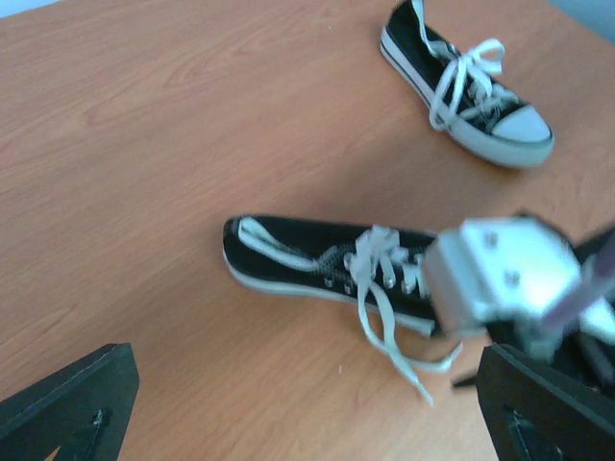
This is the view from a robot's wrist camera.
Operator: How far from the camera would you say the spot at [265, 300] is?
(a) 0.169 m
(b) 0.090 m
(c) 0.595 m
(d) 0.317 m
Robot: d
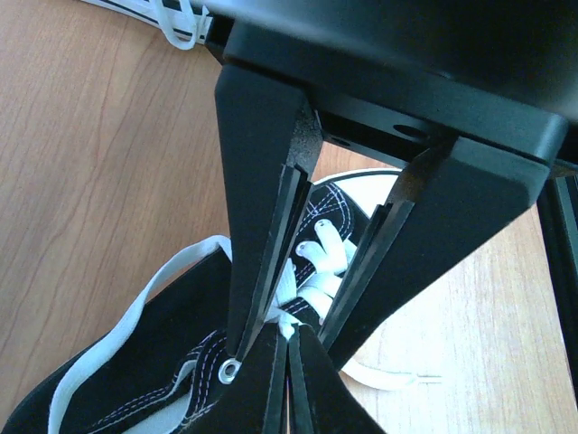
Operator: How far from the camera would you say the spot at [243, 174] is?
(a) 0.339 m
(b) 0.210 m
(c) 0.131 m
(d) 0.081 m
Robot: d
